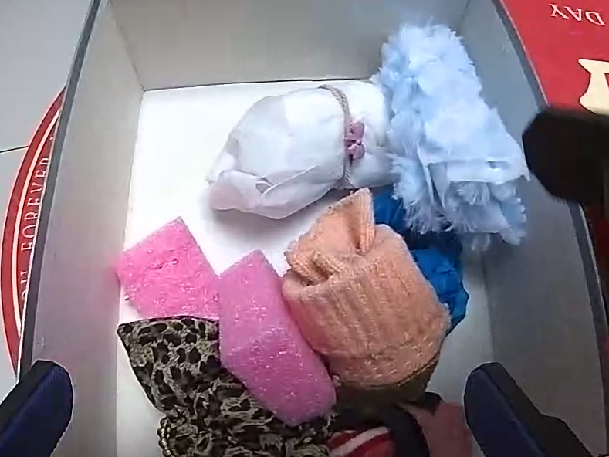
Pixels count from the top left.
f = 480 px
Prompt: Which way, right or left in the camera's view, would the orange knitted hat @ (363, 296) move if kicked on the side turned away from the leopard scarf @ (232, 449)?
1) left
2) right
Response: 1) left

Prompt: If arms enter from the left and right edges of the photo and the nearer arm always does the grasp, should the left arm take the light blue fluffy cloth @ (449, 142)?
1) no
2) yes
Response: 1) no

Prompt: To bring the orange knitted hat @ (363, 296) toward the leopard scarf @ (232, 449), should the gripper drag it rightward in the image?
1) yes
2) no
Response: 2) no

